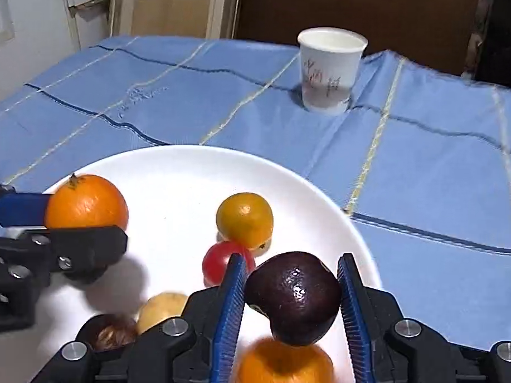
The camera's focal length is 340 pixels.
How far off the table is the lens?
20.1 centimetres.

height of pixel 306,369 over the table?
4.9 centimetres.

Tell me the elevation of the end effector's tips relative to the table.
8.7 centimetres.

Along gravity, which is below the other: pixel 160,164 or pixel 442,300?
Pixel 442,300.

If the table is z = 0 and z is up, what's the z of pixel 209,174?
2.6 centimetres.

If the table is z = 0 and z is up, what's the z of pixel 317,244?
2.3 centimetres.

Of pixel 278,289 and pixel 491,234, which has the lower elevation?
Pixel 491,234.

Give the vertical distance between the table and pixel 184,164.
3.0 centimetres.

